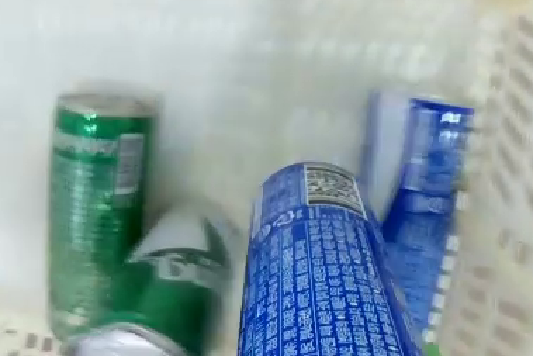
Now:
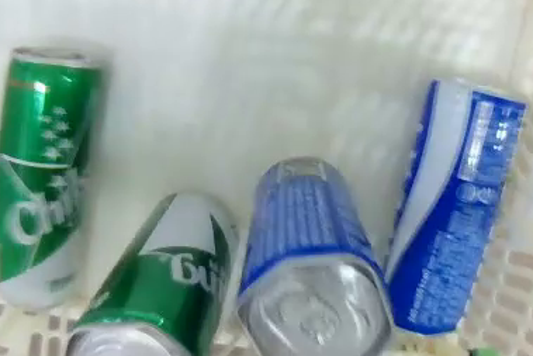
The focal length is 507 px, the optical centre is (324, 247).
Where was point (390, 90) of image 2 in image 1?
[340, 104]
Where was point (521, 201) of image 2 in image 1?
[474, 211]
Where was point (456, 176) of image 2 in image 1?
[403, 186]
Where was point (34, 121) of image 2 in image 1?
moved
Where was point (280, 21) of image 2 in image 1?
[228, 43]
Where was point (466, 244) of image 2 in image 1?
[419, 254]
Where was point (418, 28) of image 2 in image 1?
[365, 41]
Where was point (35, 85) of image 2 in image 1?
moved
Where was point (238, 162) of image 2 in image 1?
[196, 182]
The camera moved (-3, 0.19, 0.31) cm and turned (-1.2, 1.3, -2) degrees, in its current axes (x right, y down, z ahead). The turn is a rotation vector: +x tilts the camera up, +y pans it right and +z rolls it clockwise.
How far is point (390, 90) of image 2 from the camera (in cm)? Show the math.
In image 1: (340, 104)
Lens distortion: too large to triangulate
Estimated depth: about 26.4 cm
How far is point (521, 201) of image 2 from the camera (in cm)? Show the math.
In image 1: (474, 211)
Lens distortion: too large to triangulate
Estimated depth: about 24.0 cm
